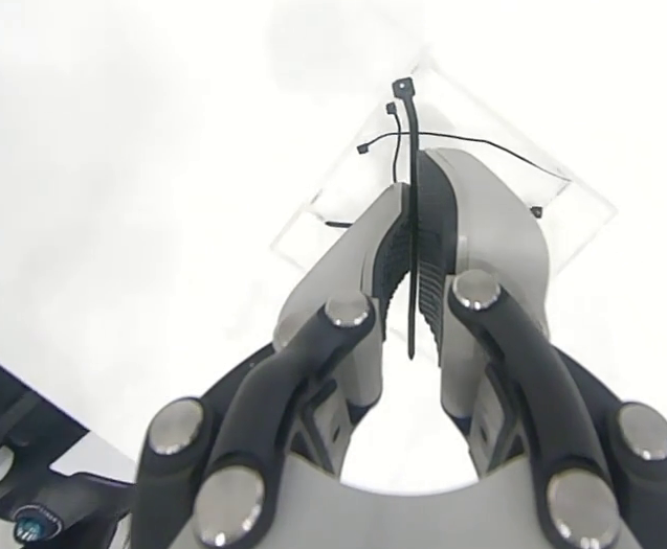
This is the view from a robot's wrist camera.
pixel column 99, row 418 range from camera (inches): 11.8
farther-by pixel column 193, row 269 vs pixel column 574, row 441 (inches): 7.0
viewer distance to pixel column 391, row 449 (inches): 10.8
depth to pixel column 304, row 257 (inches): 9.0
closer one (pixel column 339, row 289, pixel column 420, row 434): pixel column 339, row 289
